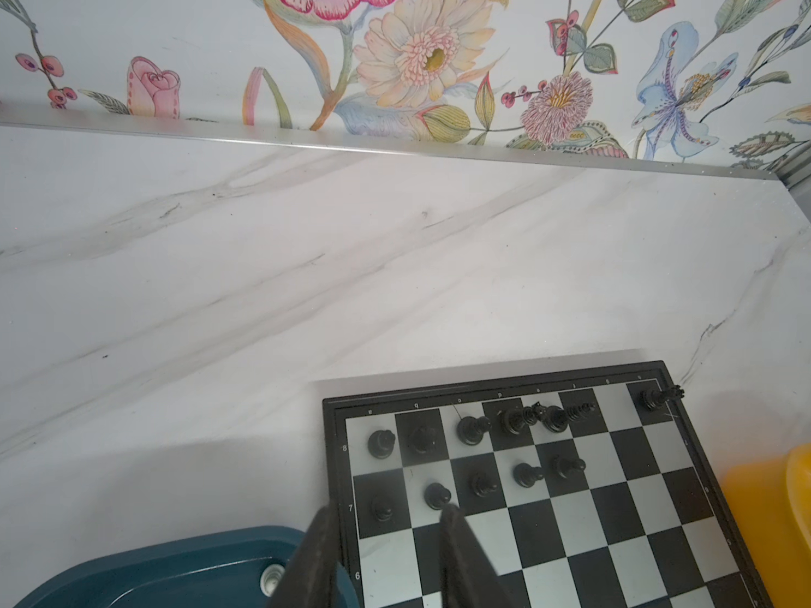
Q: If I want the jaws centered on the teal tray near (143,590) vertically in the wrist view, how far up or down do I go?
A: 14.1 cm down.
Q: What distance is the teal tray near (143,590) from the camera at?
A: ~21.4 cm.
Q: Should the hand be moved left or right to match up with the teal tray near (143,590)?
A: Left.
